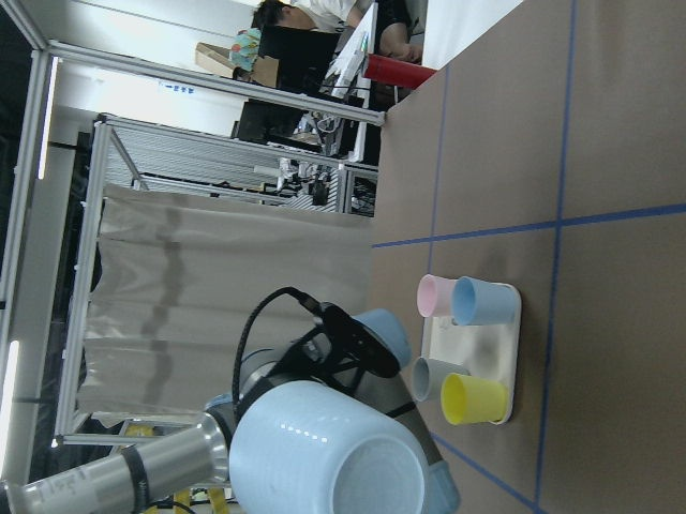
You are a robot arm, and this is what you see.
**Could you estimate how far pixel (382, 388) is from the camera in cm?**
50.0

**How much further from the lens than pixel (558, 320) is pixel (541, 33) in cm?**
11.4

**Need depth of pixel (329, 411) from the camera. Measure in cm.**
32.8

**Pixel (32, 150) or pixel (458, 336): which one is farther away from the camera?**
pixel (32, 150)

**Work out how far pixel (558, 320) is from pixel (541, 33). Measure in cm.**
46.0

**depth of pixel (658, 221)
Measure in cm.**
54.7

